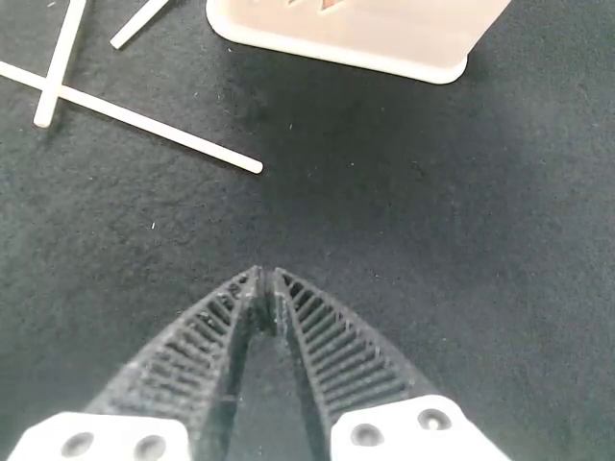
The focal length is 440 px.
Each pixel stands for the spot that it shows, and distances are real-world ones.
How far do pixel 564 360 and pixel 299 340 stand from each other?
158 mm

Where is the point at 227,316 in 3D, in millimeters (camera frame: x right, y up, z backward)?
(-19, -23, -110)

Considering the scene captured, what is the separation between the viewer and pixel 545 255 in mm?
215

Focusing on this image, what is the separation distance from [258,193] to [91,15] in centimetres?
12.3

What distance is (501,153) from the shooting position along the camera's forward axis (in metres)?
0.231

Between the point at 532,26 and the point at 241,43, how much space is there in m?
0.178

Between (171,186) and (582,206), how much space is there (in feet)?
0.680

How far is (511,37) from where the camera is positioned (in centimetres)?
26.0

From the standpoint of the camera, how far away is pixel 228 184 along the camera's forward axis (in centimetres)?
19.9

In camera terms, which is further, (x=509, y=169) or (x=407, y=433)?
(x=509, y=169)

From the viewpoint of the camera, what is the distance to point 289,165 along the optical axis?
206 millimetres

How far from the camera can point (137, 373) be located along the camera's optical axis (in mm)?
89

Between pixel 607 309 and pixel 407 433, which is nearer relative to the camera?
pixel 407 433

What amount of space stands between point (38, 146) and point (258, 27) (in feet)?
0.378

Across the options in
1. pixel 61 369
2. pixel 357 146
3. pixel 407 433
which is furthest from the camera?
pixel 357 146

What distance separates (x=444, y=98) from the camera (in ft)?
0.772

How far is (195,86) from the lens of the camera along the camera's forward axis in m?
0.211

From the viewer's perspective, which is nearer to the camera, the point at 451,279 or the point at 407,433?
the point at 407,433

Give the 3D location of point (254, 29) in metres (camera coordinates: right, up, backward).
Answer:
(-0.024, 0.097, -0.217)

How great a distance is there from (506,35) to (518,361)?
187 mm

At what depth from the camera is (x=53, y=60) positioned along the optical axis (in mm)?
201

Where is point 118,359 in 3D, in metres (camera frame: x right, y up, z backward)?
(-0.071, -0.052, -0.170)

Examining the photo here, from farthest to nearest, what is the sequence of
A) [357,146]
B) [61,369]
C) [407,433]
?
[357,146]
[61,369]
[407,433]
